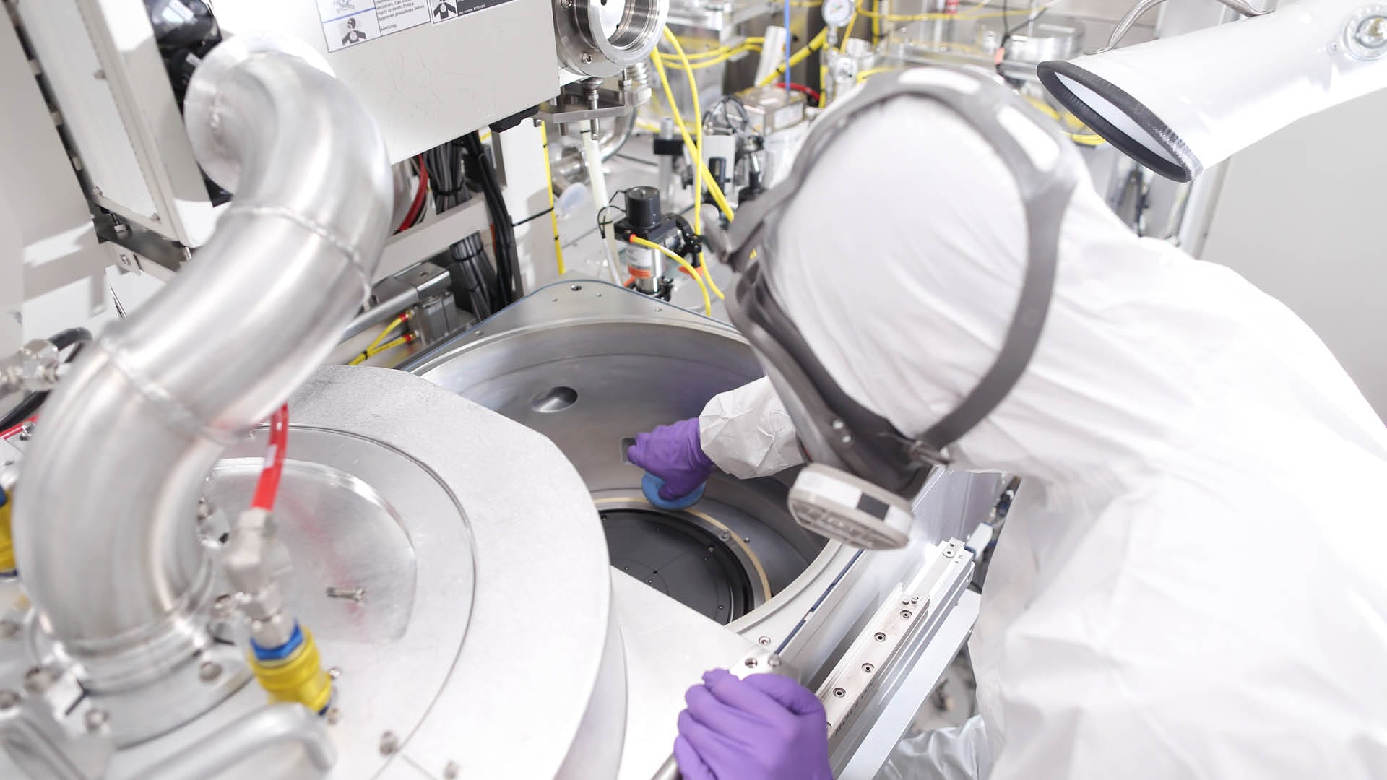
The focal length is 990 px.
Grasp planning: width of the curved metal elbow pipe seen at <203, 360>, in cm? I'd estimate 10.4cm.
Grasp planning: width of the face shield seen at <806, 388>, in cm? I'd estimate 23.0cm.
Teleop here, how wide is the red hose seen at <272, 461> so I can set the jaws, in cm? Close to 1.2cm.
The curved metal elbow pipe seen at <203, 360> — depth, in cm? Roughly 54.0cm from the viewpoint.
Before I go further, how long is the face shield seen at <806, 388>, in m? Best guess, 0.343m.
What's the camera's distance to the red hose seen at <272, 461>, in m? The depth is 0.635m.
